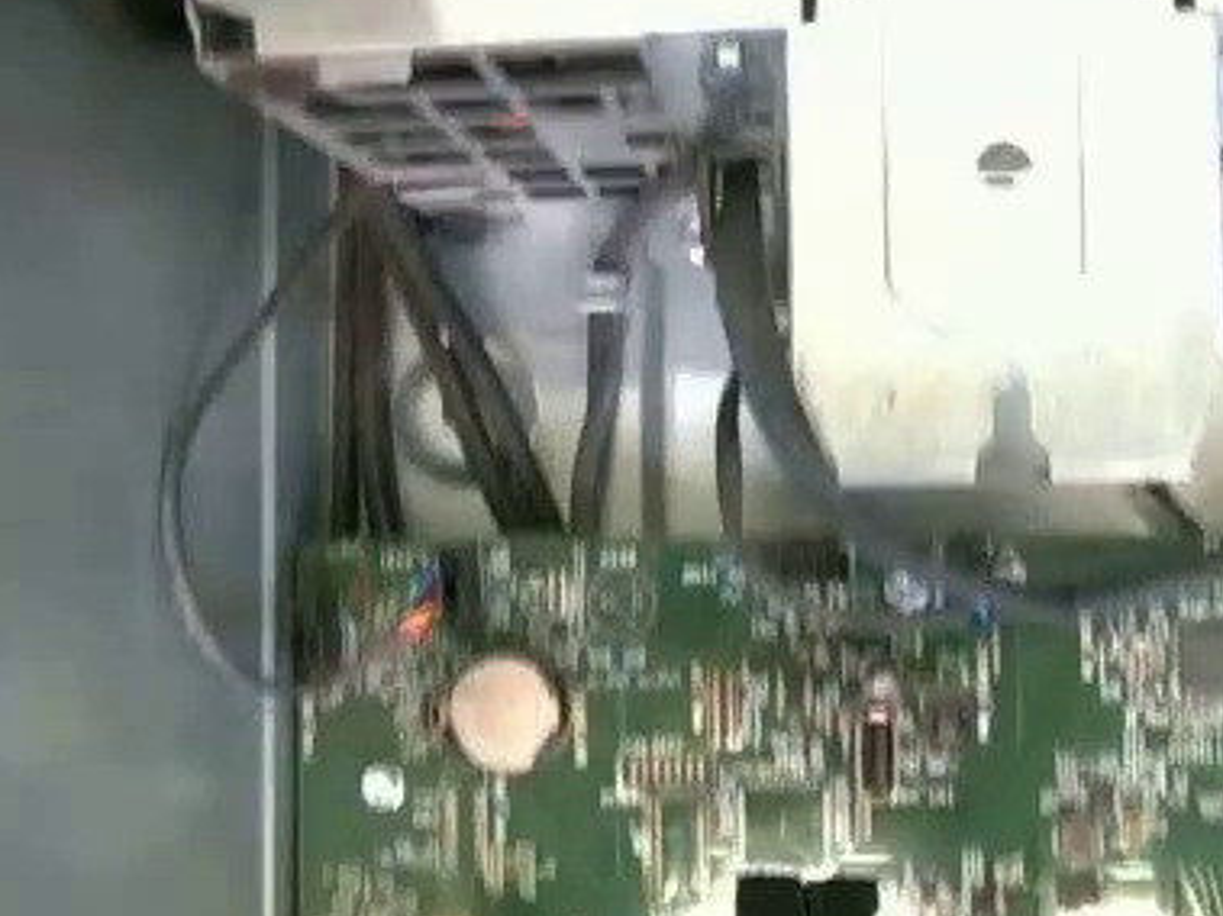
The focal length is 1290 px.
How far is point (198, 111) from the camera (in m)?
0.206
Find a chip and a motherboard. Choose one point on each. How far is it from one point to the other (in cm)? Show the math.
Chip: at (1211, 659), depth ≈ 21.9 cm
Motherboard: at (1218, 811), depth ≈ 21.8 cm
Offset in the image plane ≈ 2.6 cm
Depth offset = 21.9 - 21.8 = 0.1 cm
Distance = √(offset in the image plane² + depth offset²) = √(2.6² + 0.1²) = 2.6 cm
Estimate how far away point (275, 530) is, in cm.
22.8
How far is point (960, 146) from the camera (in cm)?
14.5
